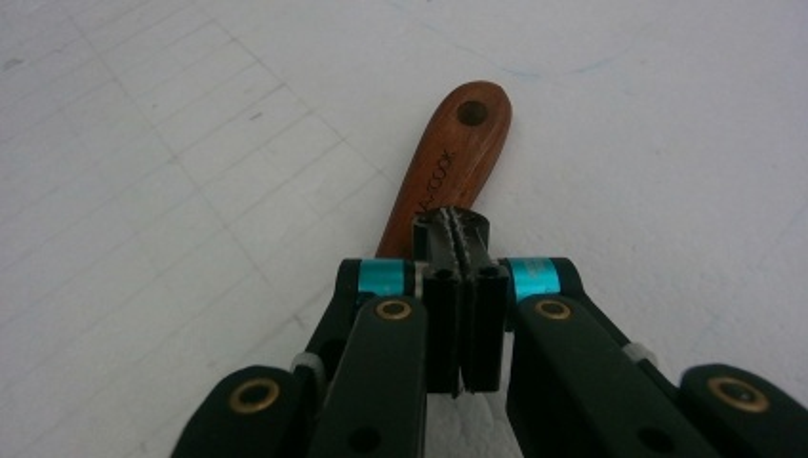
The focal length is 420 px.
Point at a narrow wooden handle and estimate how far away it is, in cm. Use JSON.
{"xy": [462, 144], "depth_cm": 10.1}
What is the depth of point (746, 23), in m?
0.147
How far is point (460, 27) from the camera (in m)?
0.161
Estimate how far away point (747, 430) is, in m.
0.047
